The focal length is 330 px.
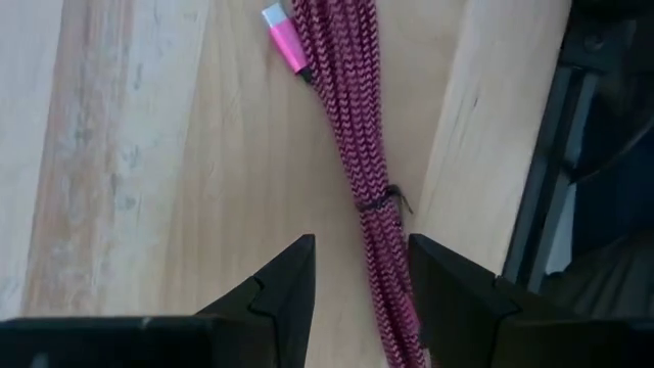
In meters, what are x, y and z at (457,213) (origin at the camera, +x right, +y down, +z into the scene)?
(0.053, 0.011, 0.138)

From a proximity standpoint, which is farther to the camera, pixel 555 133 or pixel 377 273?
pixel 555 133

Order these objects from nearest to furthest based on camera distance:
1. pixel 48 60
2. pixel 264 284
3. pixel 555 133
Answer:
pixel 264 284 < pixel 48 60 < pixel 555 133

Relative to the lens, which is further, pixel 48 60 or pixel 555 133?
pixel 555 133

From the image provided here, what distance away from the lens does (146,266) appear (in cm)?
12.3

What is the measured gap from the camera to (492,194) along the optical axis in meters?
0.14

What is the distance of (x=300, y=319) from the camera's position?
8.0cm

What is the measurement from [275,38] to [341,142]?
0.04 m

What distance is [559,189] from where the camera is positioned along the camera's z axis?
0.475 feet

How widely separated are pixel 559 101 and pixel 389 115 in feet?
0.25

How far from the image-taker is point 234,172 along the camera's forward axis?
0.12m

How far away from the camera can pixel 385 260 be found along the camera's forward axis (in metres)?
0.12

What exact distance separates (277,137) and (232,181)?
24mm

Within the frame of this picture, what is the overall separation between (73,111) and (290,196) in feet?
0.27

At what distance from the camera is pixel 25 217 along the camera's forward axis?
11.6 cm

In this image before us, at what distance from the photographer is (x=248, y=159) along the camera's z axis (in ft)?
0.41

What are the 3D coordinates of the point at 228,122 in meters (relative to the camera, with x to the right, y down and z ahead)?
(-0.038, -0.024, 0.122)

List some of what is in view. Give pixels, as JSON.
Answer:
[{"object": "maroon bundled cord", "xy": [364, 143]}]
